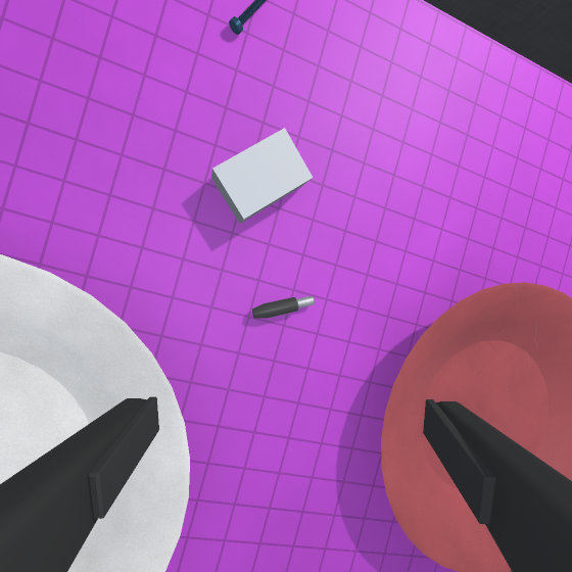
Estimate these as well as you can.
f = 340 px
<question>How far does the arm still need to advance before the fingertips are even with the block located at x=260, y=175, in millimeters?</question>
<answer>Around 100mm</answer>
<question>how far forward along the tool axis is the bolt located at x=244, y=16 relative to the finger tips
Give it in millimeters.</question>
<answer>Around 123mm</answer>
<question>fingertips to the plug located at x=281, y=306, full move in tool frame pls
Give it in millimeters.</question>
<answer>5mm to the left; 3mm up; 104mm forward</answer>
